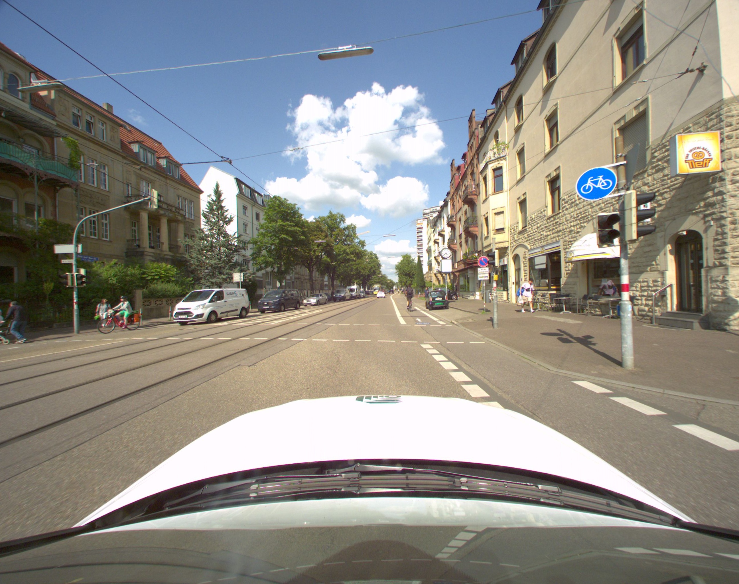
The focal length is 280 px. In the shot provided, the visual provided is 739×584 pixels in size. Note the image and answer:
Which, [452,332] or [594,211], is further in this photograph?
[594,211]

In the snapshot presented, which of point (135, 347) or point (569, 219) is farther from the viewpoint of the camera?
point (569, 219)

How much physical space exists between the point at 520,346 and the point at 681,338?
3.70 metres

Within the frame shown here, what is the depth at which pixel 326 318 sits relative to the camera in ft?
51.0

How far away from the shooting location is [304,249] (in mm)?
35533

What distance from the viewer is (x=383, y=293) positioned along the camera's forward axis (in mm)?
52896

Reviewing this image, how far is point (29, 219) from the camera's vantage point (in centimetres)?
1628

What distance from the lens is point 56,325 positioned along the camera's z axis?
46.6 ft

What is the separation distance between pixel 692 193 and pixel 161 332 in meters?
18.9

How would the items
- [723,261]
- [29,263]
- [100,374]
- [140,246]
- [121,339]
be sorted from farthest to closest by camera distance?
[140,246] → [29,263] → [121,339] → [723,261] → [100,374]

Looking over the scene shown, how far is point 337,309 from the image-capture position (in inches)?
894

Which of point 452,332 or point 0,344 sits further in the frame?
point 0,344

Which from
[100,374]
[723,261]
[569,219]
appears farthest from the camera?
[569,219]

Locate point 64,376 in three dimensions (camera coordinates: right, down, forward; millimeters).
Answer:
(-6021, 1647, 5374)

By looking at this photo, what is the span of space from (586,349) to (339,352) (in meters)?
5.70

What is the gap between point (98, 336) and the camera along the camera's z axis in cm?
1192

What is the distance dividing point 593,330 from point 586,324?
153 cm

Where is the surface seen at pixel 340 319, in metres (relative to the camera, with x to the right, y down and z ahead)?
(-1.81, 1.53, 14.65)

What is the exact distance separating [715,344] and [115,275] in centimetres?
2602

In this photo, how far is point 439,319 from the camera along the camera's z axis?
558 inches

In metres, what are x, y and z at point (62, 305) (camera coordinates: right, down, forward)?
(-18.55, 0.87, 16.42)

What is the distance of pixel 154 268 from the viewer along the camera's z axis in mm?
21906

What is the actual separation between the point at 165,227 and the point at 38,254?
883 cm
